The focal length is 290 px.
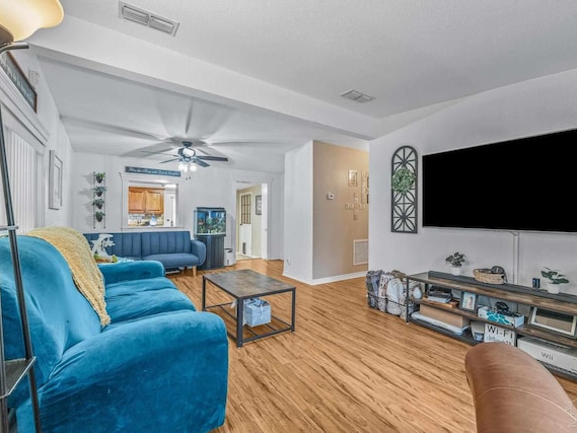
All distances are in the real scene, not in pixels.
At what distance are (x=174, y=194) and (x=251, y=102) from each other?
427 cm

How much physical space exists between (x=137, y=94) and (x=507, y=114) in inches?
143

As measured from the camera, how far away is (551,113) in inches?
96.1

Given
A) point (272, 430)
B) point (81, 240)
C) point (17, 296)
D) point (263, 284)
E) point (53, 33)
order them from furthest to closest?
point (263, 284)
point (81, 240)
point (53, 33)
point (272, 430)
point (17, 296)

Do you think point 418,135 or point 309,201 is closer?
point 418,135

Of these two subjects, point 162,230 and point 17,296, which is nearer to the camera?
point 17,296

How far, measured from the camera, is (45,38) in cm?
195

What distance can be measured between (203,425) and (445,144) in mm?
3332

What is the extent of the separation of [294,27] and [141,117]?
8.02 ft

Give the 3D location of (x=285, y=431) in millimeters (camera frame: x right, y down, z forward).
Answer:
(-15, 1167, 1593)

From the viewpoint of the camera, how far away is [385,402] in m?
1.82

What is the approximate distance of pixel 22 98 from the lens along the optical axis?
1873mm

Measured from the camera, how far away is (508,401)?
2.14 feet

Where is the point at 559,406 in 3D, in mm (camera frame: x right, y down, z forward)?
(613, 429, 642)

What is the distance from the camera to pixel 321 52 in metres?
2.30

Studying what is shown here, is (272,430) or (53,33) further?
(53,33)

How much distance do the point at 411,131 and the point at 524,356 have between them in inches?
125

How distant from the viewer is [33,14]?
2.99ft

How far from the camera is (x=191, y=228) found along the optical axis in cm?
650

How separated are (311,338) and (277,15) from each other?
260cm

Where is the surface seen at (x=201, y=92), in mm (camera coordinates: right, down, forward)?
(-758, -1080, 2582)

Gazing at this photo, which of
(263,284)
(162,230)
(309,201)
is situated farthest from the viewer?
(162,230)

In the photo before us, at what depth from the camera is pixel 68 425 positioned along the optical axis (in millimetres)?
1151
